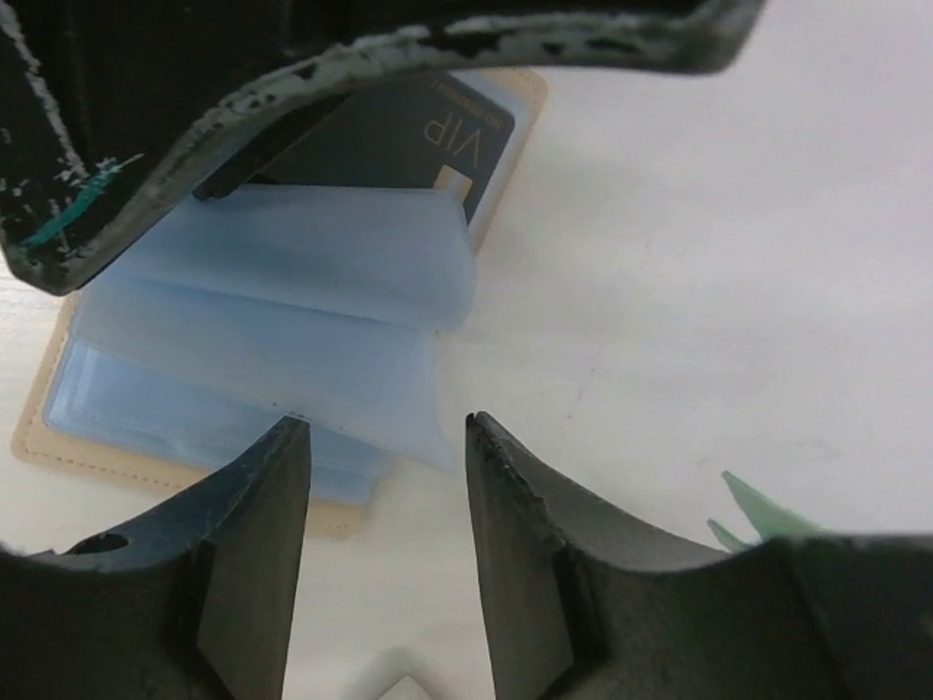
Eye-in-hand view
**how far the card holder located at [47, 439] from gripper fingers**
0.097 metres

